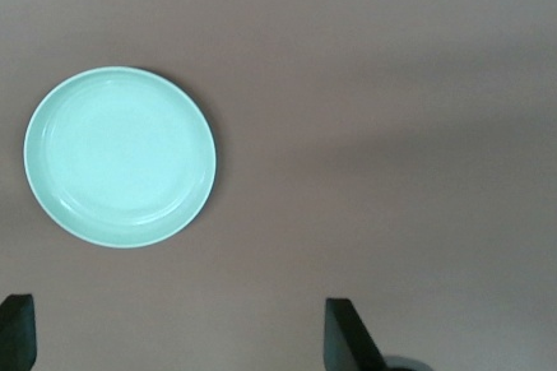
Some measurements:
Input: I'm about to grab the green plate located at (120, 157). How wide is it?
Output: 0.200 meters
